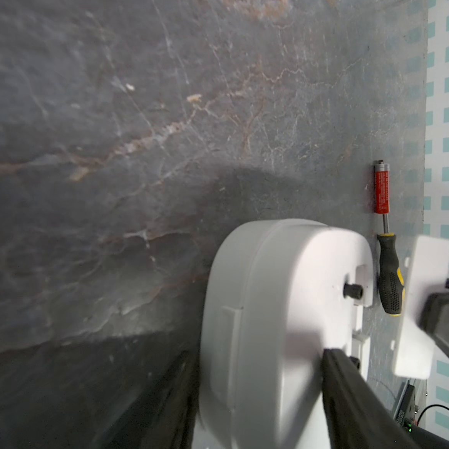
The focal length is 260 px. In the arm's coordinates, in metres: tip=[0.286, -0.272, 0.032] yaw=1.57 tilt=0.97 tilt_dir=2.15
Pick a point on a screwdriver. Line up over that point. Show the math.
Screwdriver: pixel (391, 284)
Spot straight below the gripper: (254, 367)
Offset right in the image ≈ 0.231 m
Offset up in the image ≈ -0.012 m, ignoring height (the point only appears above the landing spot because of the viewpoint)
Image right, in the arm's axes = (cos(yaw), sin(yaw)) = (cos(1.57), sin(1.57)) = (0.001, 1.000)
Image up, in the arm's axes = (-sin(yaw), cos(yaw)) = (-1.000, 0.001)
Move = offset right · image right + offset up · image up = 0.231 · (0.001, 1.000) + (-0.012) · (-1.000, 0.001) = (0.012, 0.231) m
New position = tip + move = (0.286, -0.272) + (0.012, 0.231) = (0.298, -0.041) m
Distance to move = √(0.012² + 0.231²) = 0.231 m
Lined up before moving (within 0.02 m)? 0.231 ≥ 0.02, so no
